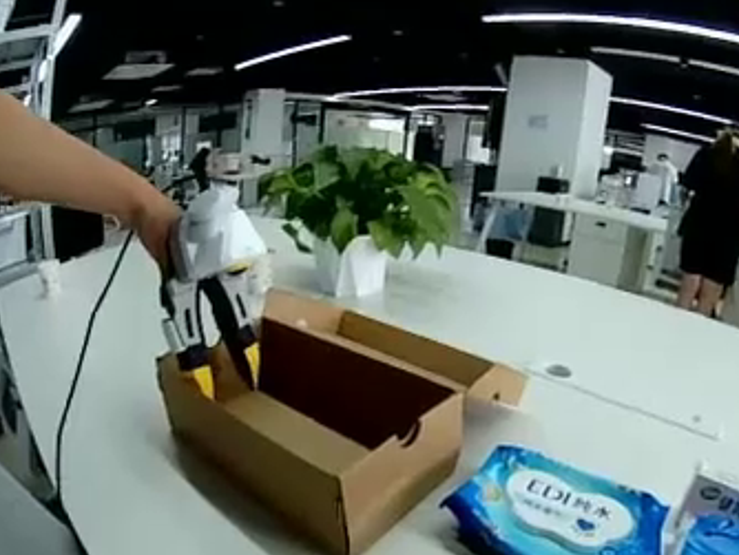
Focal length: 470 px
Find the distance between the spot at (x=74, y=357) and the camera.
=> Roughly 683 millimetres from the viewpoint.
distance the spot at (x=680, y=67) and the blue wipes pack located at (x=563, y=520)
=> About 6085 millimetres apart.
Distance of the blue wipes pack located at (x=563, y=520) from the lens?
=> About 295 millimetres from the camera.
distance from camera to the spot at (x=246, y=328)?
=> The camera is 472 millimetres from the spot at (x=246, y=328).
